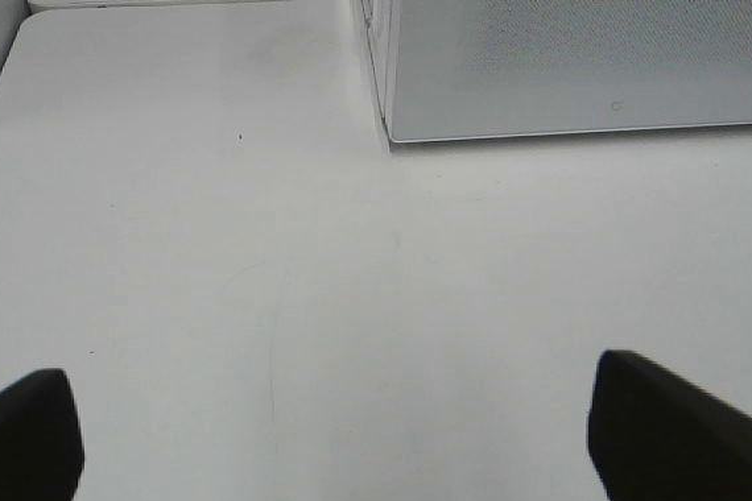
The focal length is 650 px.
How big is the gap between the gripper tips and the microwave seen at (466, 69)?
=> The gap is 41 cm.
